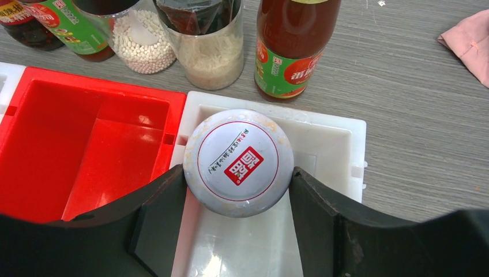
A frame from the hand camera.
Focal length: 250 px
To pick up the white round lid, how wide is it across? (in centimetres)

about 6.0 cm

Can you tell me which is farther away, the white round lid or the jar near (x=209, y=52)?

the jar

